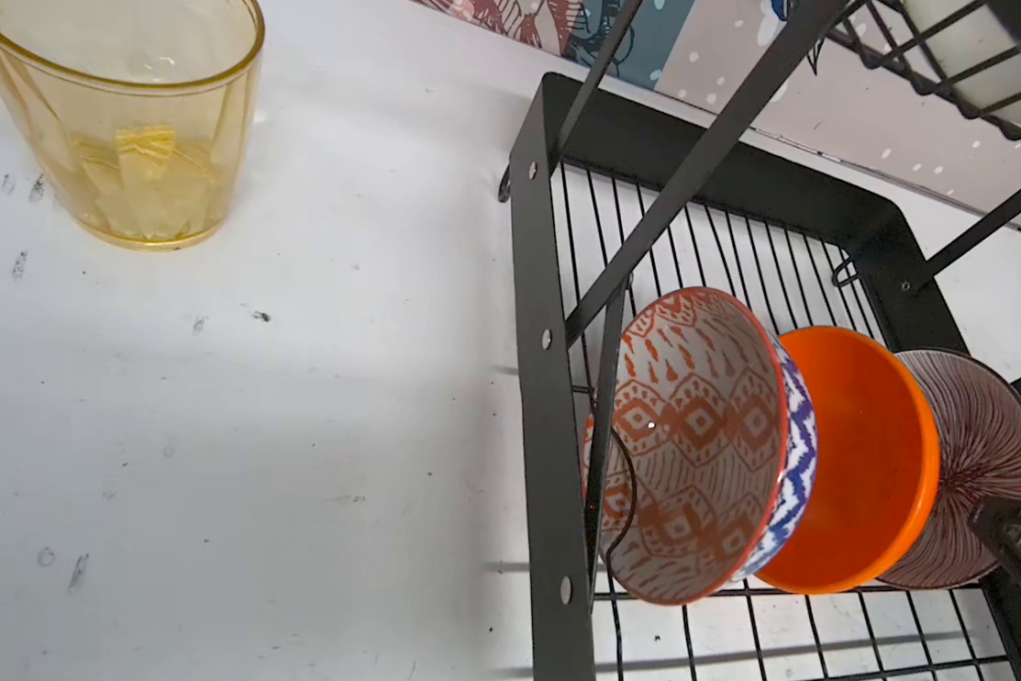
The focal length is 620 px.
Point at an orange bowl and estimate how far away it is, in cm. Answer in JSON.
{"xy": [873, 491], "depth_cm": 26.1}
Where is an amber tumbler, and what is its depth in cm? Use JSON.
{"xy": [97, 112], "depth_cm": 19.7}
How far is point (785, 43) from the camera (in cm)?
15.1
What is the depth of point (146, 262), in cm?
25.9
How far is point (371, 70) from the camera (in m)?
0.374
